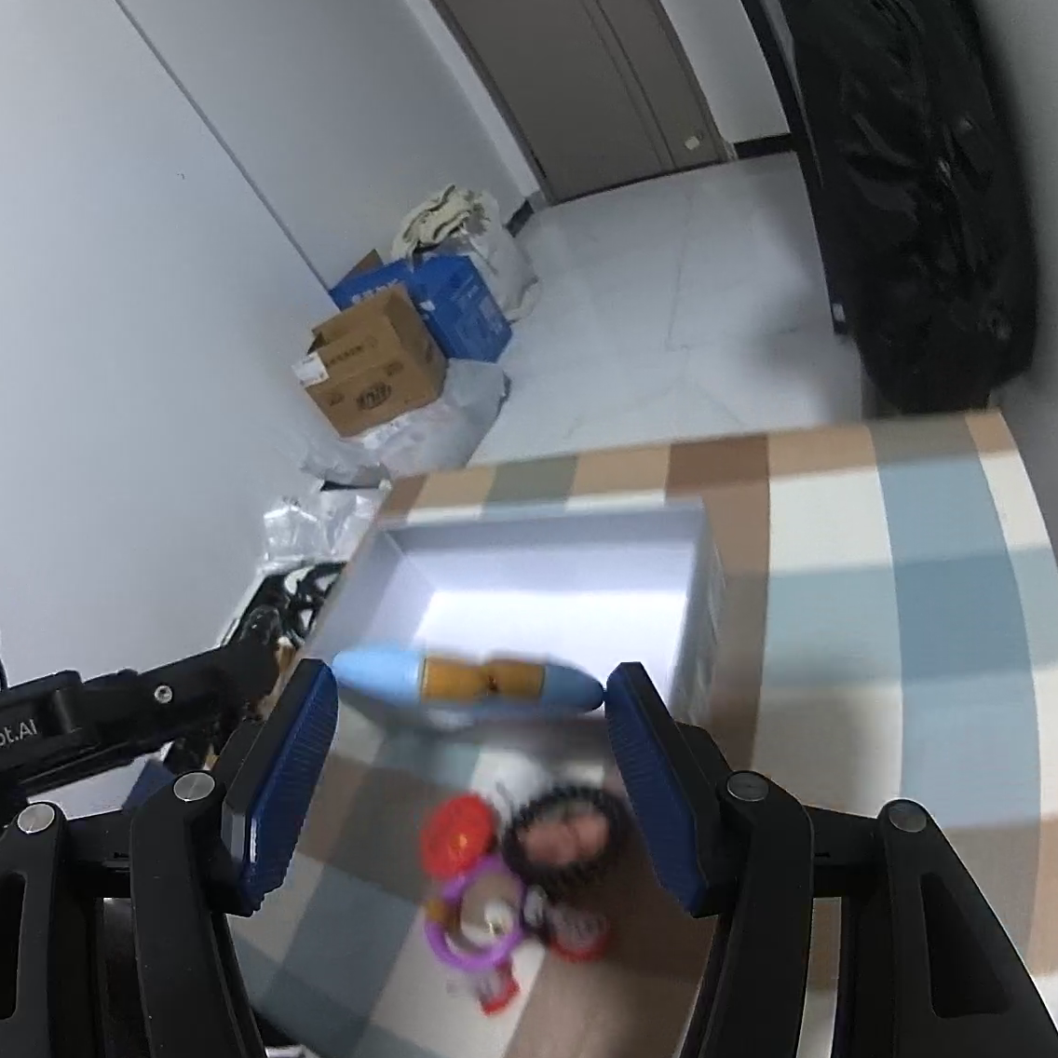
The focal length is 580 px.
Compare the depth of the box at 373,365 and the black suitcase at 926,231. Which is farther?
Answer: box
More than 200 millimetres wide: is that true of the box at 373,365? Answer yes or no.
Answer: Yes.
